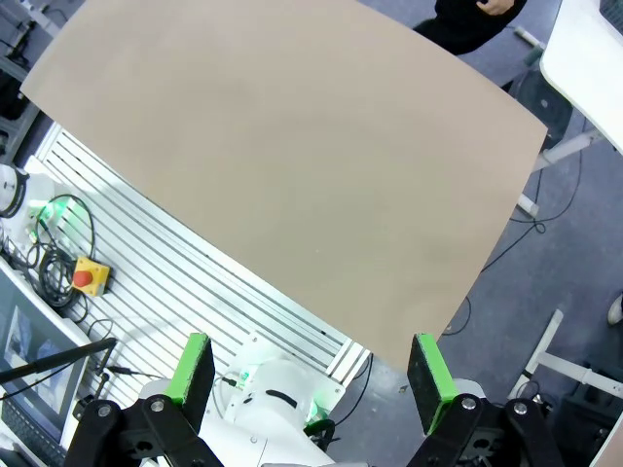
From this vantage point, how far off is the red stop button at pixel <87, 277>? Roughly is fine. About 671mm
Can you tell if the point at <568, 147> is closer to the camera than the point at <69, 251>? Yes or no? No
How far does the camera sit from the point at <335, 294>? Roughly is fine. About 609mm
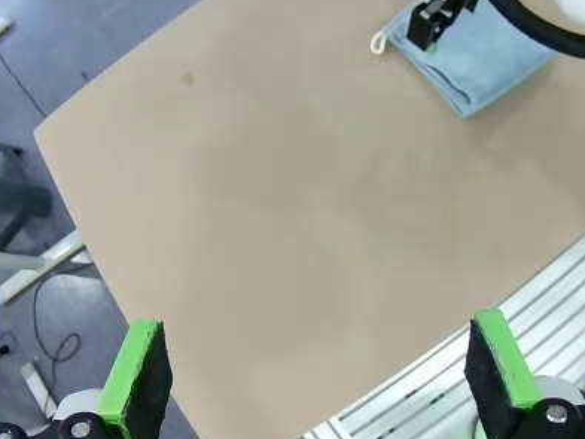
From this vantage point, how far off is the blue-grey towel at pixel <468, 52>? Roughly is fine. About 687mm
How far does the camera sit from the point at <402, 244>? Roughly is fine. About 671mm
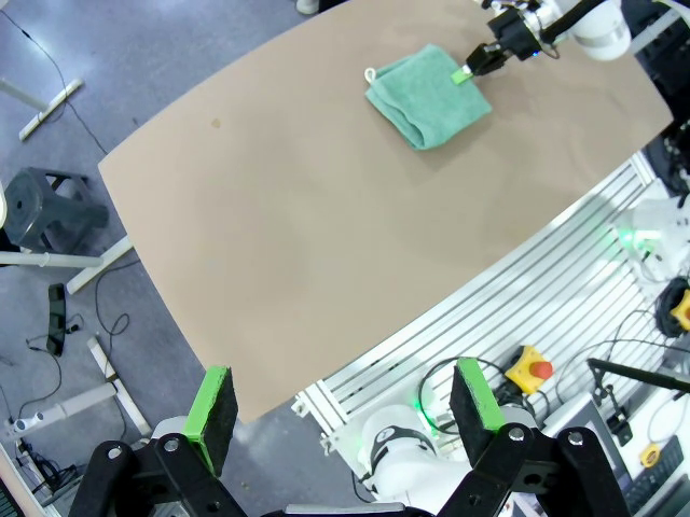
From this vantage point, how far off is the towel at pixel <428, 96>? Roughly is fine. About 648mm
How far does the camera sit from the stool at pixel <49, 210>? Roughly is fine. About 1201mm
